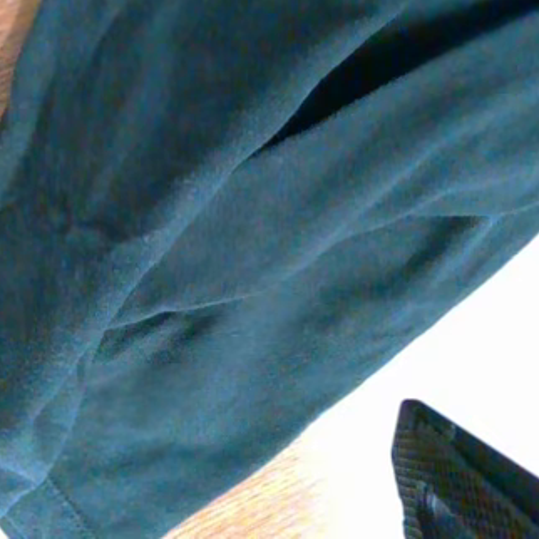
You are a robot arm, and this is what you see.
Question: How far does the TCP still need to travel forward to reach the level of the fabric at (245, 188)? (in mm) Digits only.
Answer: 110

Question: sideways + vertical offset from gripper axis to the fabric at (245, 188)
(in mm) Digits only. Positive means left and up.
Answer: (-18, +4)

